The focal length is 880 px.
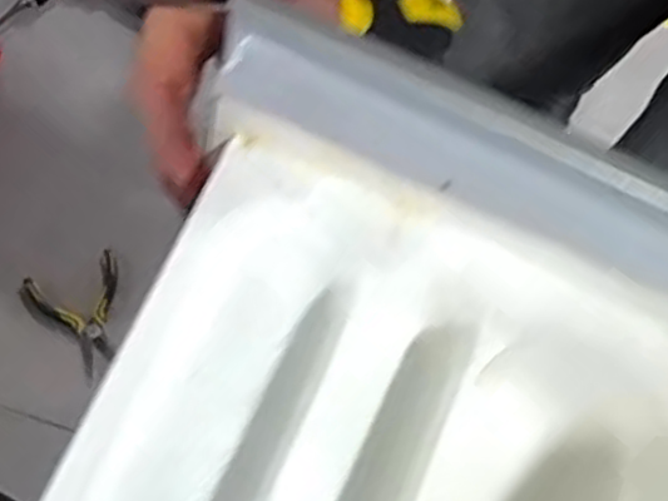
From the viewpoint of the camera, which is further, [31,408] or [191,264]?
[31,408]

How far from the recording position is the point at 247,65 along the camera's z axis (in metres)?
0.251

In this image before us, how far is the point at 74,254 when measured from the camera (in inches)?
41.52

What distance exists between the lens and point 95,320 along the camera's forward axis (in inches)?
40.40

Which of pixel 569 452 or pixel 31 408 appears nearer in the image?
pixel 569 452

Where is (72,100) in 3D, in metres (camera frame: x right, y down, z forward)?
(-0.356, -0.204, 1.143)

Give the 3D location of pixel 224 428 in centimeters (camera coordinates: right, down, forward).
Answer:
(-3.5, 5.5, 27.4)

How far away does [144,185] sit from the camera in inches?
43.03

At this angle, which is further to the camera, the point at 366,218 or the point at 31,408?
the point at 31,408

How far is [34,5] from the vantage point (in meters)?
1.164

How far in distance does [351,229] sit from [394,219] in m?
0.013

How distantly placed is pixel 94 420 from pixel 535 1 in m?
0.504

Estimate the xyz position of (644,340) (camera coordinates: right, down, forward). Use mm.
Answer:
(84, 24, 273)

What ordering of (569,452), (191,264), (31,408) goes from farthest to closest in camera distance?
(31,408) → (569,452) → (191,264)

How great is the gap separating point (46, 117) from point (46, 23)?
0.467ft

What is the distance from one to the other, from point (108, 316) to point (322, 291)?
0.792m

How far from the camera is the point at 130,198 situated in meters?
1.085

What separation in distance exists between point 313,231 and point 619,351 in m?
0.091

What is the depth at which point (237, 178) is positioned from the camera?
0.260m

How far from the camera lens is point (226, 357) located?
0.905 ft

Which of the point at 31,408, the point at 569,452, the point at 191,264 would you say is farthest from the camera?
the point at 31,408

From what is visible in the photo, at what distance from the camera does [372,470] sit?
28.2cm

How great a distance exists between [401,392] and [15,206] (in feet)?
2.935
